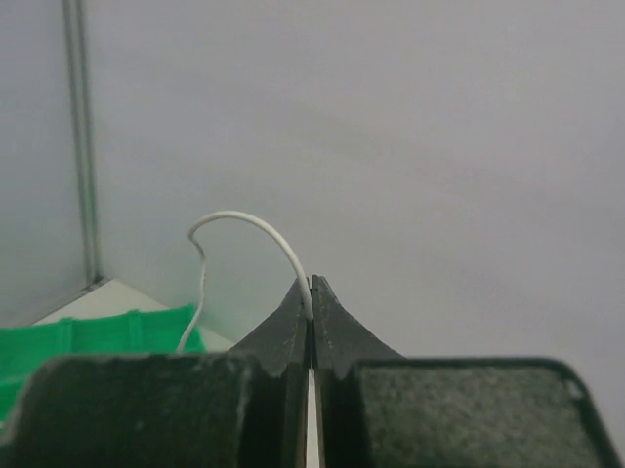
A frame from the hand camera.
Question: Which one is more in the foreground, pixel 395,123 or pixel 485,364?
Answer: pixel 485,364

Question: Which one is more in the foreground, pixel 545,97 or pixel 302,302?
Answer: pixel 302,302

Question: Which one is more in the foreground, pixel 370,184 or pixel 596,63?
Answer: pixel 596,63

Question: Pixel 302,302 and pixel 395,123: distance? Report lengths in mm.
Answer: about 506 millimeters

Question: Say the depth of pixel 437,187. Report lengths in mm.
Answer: about 575 millimeters

